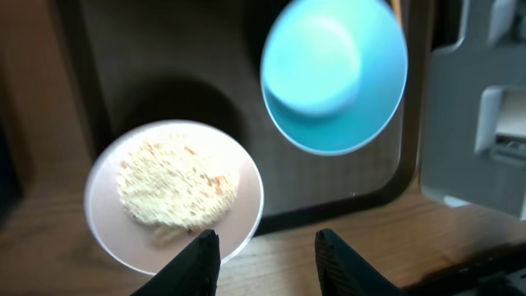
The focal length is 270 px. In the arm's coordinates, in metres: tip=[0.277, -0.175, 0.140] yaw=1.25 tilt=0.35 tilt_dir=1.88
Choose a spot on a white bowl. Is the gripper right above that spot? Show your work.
White bowl: pixel (123, 238)
Where the gripper would land: (217, 150)
Gap right in the picture ≈ -0.075 m
Gap up in the picture ≈ -0.060 m
Picture right, in the arm's axes = (cos(yaw), sin(yaw)) = (cos(1.25), sin(1.25)) = (0.315, 0.949)
Picture up, in the arm's axes = (-sin(yaw), cos(yaw)) = (-0.949, 0.315)
Move = gap right * picture right + gap up * picture up = -0.075 * (0.315, 0.949) + (-0.060) * (-0.949, 0.315) = (0.033, -0.090) m
Goal = tip + move = (0.277, -0.175) + (0.033, -0.090) = (0.310, -0.265) m
Distance to move = sqrt(0.033^2 + (-0.090)^2) = 0.096 m
Lined up (within 0.02 m)? 0.096 >= 0.02, so no
